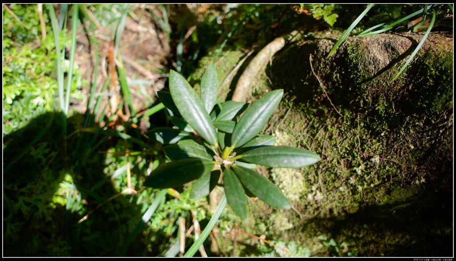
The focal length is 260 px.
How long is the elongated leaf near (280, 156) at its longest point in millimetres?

90 millimeters

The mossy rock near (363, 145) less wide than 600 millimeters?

Yes

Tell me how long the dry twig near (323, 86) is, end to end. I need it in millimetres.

106 millimeters

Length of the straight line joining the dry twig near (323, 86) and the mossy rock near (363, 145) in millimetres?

102 millimeters

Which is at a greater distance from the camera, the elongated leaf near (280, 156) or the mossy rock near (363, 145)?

The mossy rock

